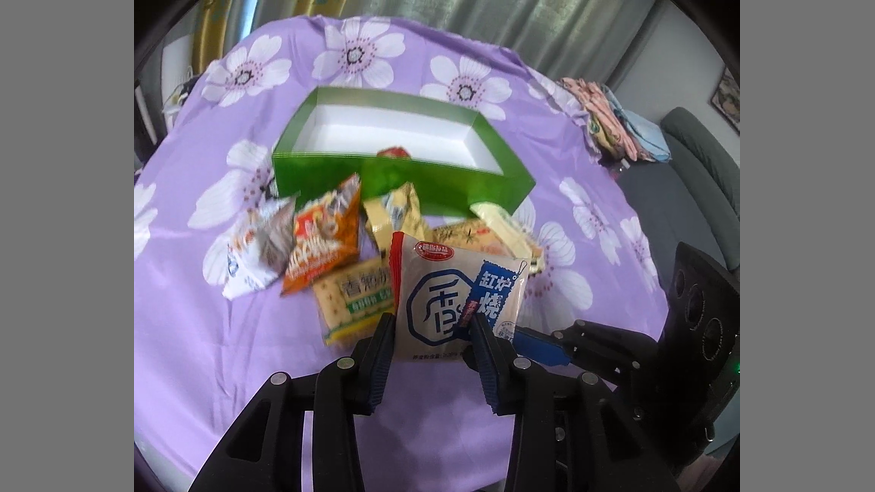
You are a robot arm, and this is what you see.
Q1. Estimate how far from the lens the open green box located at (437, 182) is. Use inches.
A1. 8.3 inches

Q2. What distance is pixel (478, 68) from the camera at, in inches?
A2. 17.8 inches

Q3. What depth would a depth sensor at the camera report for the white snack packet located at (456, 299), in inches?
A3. 4.6 inches

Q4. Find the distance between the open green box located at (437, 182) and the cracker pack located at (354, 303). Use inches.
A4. 5.2 inches

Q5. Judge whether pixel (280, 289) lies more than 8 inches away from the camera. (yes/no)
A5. no

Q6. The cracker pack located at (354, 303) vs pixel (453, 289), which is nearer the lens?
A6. pixel (453, 289)

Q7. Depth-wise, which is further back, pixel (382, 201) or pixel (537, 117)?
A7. pixel (537, 117)

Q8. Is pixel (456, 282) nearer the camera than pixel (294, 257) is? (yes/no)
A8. yes

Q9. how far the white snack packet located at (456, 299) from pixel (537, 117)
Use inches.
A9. 24.8 inches

